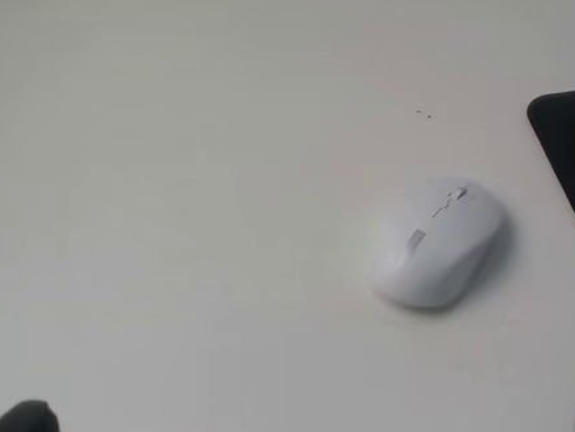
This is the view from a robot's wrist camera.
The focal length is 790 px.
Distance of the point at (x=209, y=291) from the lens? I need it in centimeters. 46.2 centimeters
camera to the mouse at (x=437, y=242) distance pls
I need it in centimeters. 46.2 centimeters
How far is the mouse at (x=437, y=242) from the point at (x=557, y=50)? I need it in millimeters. 224 millimeters
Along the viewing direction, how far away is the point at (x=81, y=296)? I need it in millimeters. 461 millimeters
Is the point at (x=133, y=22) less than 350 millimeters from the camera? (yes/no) no
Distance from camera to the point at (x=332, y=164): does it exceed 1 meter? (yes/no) no
